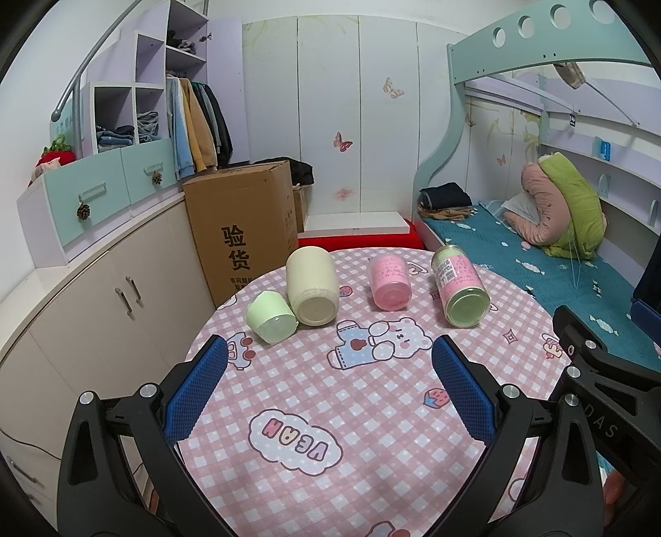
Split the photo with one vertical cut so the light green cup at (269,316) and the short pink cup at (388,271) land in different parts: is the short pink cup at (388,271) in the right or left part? right
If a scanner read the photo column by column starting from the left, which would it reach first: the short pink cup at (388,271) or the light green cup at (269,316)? the light green cup
